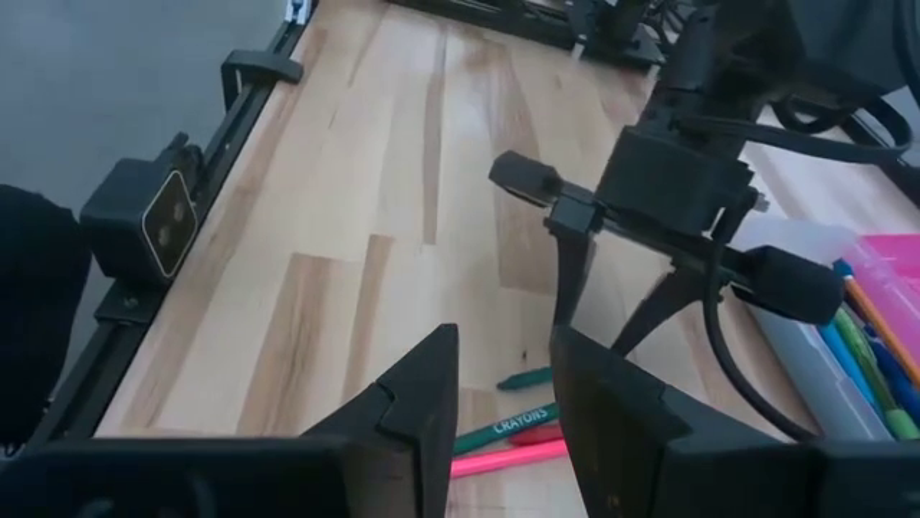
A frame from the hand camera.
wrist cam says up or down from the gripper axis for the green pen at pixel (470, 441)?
down
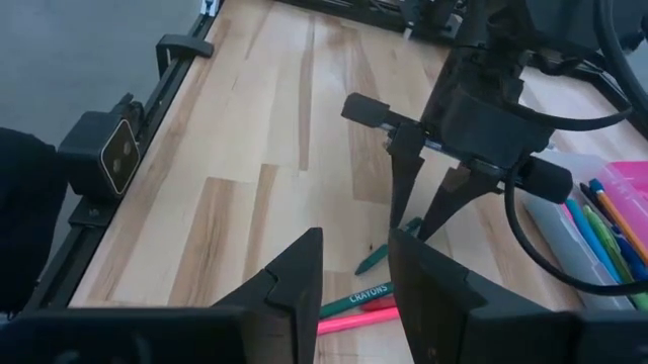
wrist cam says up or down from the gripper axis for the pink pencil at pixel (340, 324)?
down
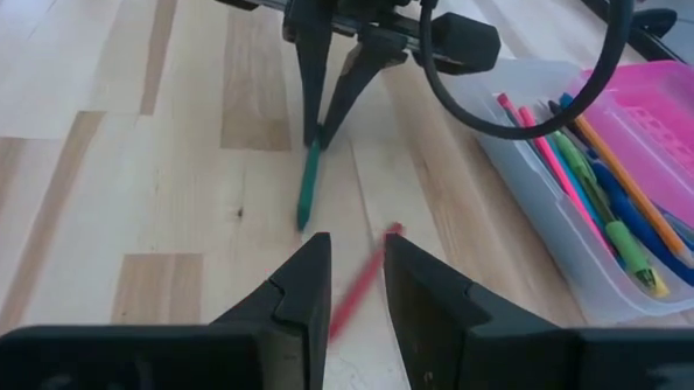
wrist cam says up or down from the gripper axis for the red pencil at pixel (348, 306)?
down
